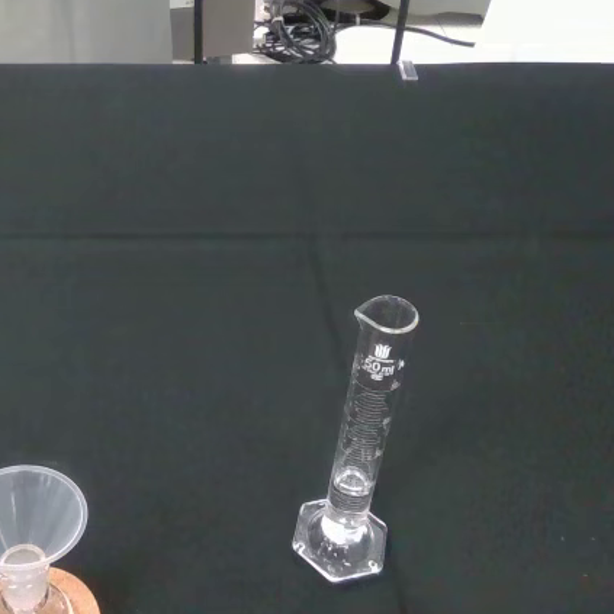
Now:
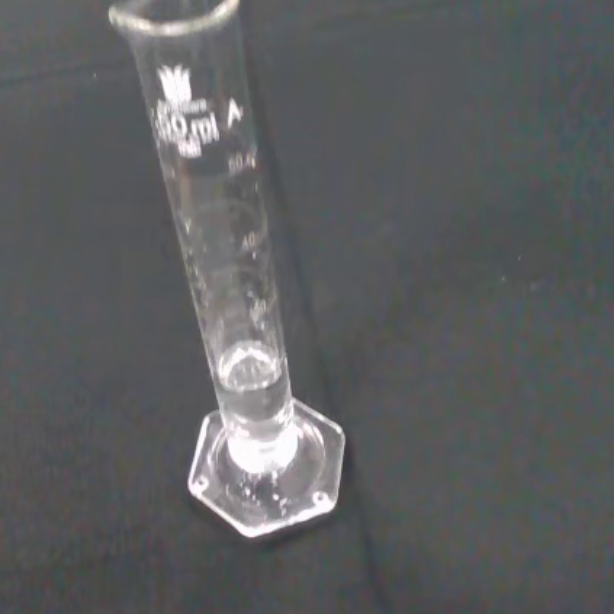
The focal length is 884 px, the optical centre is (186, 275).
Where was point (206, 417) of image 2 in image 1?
[303, 504]
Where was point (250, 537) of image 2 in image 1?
[331, 581]
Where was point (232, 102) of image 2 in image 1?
[402, 360]
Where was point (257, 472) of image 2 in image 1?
[339, 543]
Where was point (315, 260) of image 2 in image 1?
hidden
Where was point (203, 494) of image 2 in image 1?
[302, 551]
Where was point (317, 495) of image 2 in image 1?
[371, 562]
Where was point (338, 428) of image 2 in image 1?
[383, 523]
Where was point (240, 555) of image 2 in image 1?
[324, 591]
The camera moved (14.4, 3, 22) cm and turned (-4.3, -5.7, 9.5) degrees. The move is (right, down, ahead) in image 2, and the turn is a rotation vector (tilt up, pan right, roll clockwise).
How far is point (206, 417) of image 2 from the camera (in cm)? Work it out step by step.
Match in image 1: (303, 504)
Lens distortion: small
Corrected for the turn = (303, 504) rotated by (4.3, 5.7, -9.5) degrees = (422, 409)
Shift in x = 422 - 206 = 216 px
Pixels from centre = 422 - 186 = 236 px
Depth = (focal length · move right - pixels from centre · move ahead) / shift = (884 · 14.4 - 236 · 22) / 216 = (12729.6 - 5192) / 216 = 7537.6 / 216 = 34.9 cm
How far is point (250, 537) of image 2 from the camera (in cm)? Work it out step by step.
Match in image 1: (331, 581)
Lens distortion: small
Corrected for the turn = (331, 581) rotated by (4.3, 5.7, -9.5) degrees = (462, 480)
Shift in x = 462 - 250 = 212 px
Pixels from centre = 462 - 186 = 276 px
Depth = (focal length · move right - pixels from centre · move ahead) / shift = (884 · 14.4 - 276 · 22) / 212 = (12729.6 - 6072) / 212 = 6657.6 / 212 = 31.4 cm
